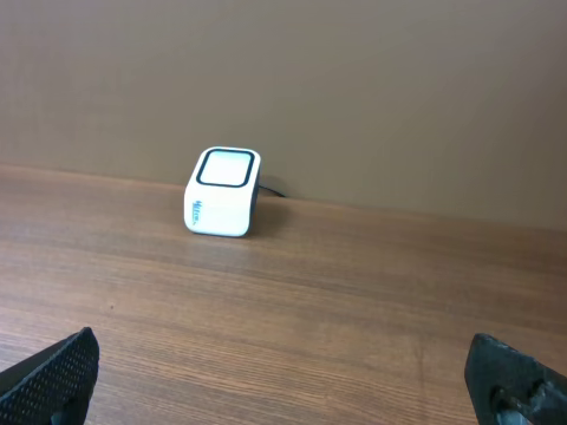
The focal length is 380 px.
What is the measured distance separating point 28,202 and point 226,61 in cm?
37.2

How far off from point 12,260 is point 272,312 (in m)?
0.314

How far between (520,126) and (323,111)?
0.926ft

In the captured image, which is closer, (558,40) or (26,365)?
(26,365)

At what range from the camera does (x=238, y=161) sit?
55.3 centimetres

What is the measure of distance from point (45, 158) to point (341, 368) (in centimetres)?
66.4

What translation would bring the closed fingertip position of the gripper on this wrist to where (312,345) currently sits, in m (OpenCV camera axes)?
(0.027, 0.086, 0.251)

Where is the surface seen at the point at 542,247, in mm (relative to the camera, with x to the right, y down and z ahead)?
(367, 49, 540)

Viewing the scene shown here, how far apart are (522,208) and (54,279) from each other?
650 mm

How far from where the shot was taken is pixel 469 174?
0.583 metres

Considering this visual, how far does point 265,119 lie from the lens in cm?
60.4

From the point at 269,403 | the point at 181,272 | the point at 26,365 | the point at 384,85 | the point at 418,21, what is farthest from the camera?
the point at 384,85

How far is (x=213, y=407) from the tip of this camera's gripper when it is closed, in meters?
0.225

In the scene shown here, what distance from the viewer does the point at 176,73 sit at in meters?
0.597

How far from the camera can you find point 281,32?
1.789 ft

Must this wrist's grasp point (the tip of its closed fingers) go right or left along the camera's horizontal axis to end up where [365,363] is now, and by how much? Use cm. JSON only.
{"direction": "right", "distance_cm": 7.1}

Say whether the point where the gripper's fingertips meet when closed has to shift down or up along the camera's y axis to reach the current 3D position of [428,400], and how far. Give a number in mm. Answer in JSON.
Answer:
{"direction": "down", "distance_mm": 114}

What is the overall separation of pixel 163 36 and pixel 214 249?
0.340 m

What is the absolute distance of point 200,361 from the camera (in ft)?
1.058

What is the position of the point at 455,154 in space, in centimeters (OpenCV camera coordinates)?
(25.8, -8.8, 57.5)

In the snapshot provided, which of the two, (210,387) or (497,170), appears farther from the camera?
(497,170)

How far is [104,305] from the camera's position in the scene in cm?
38.0

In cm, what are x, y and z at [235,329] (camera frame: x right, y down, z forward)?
(-4.5, 11.0, 36.0)

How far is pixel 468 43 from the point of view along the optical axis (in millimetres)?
510

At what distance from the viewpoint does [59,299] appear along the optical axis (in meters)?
0.386

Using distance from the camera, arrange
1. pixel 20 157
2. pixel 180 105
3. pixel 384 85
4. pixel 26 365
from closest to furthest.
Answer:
pixel 26 365
pixel 384 85
pixel 180 105
pixel 20 157
